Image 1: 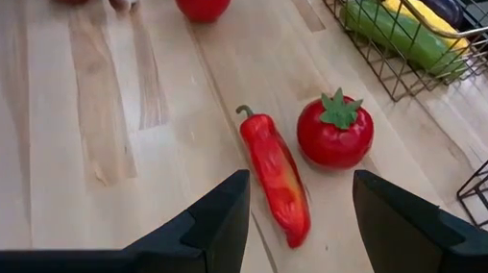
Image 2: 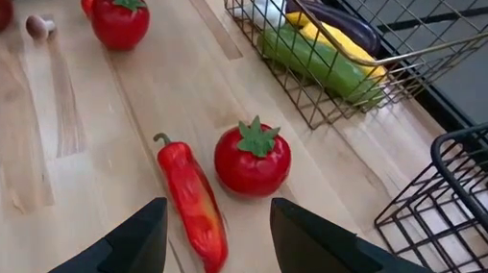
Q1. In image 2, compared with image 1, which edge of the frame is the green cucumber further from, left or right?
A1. right

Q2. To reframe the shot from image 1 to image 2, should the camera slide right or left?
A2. right

